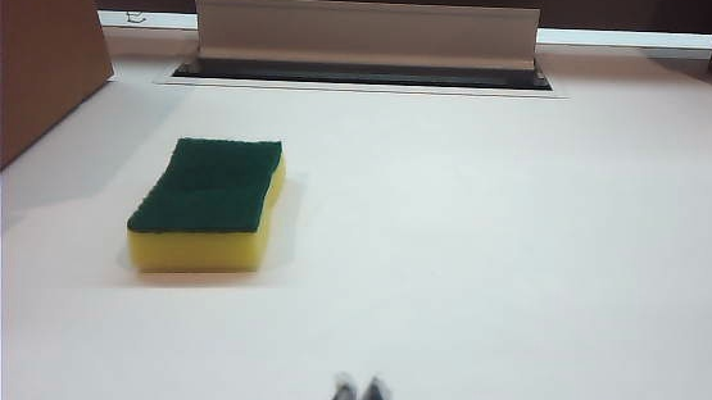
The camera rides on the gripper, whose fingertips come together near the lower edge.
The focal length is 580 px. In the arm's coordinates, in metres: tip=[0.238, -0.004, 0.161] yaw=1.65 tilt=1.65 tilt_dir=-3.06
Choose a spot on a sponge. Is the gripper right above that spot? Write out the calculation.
Sponge: pixel (211, 205)
Going straight down, the gripper lands: below the picture
Error right in the picture ≈ -0.110 m
Error up in the picture ≈ 0.217 m
Picture right, in the arm's axes = (cos(yaw), sin(yaw)) = (cos(1.65), sin(1.65)) = (-0.079, 0.997)
Picture up, in the arm's axes = (-sin(yaw), cos(yaw)) = (-0.997, -0.079)
Move = error right · picture right + error up · picture up = -0.110 · (-0.079, 0.997) + 0.217 · (-0.997, -0.079) = (-0.208, -0.127) m
Goal = tip + move = (0.238, -0.004) + (-0.208, -0.127) = (0.030, -0.131) m
Distance to move = √((-0.208)² + (-0.127)²) = 0.244 m
Lined up (within 0.02 m)? 0.244 ≥ 0.02, so no
